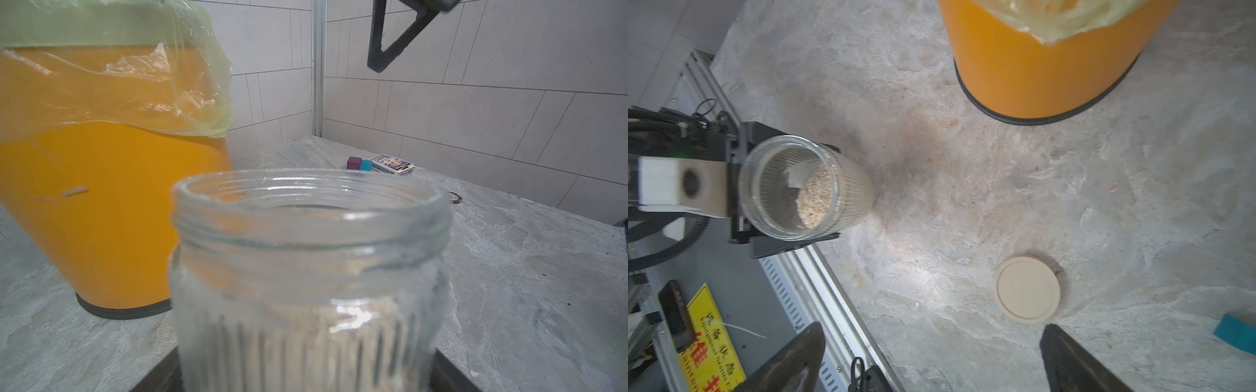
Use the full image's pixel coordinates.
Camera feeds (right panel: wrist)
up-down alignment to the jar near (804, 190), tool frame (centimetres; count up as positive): 0.5
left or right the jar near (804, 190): left
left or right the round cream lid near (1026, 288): right
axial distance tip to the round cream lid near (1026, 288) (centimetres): 15.2
